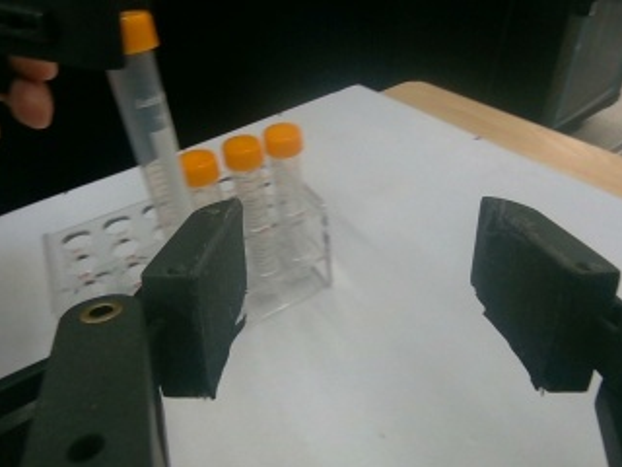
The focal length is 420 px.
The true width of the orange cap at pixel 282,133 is 1.9 cm.
